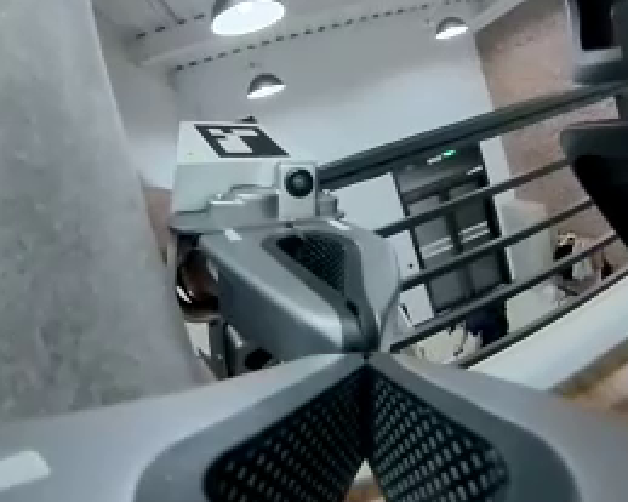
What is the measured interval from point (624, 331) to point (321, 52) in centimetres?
573.2

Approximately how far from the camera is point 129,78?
3.814 m

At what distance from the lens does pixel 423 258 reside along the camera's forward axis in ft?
23.412

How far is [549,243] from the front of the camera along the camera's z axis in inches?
230.70

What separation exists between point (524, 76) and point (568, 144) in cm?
610.7

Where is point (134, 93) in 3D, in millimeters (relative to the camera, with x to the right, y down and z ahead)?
(-2196, -1784, 3959)

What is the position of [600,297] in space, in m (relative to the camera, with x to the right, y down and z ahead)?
(1.084, 0.223, 1.172)

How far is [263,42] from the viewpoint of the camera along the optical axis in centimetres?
527.5

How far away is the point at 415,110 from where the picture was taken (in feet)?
19.219

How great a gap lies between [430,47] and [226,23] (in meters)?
4.800

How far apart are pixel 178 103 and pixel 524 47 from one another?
18.737ft

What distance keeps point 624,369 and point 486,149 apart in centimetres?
651.1

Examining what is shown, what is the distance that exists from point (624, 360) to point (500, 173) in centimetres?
654.2

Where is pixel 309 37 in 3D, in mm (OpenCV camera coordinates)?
(-162, -3460, 5351)

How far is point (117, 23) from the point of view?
129.23 inches

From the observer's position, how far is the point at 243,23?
85.26 inches

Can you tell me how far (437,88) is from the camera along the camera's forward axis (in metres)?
5.764

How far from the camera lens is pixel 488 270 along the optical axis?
7.399 metres
